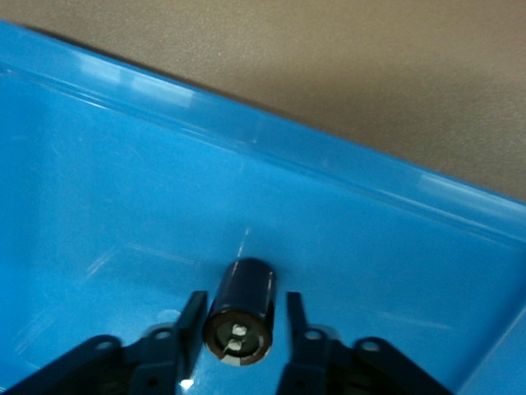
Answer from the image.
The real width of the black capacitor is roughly 3 centimetres.
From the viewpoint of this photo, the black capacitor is 13 centimetres away.
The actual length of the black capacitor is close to 5 centimetres.
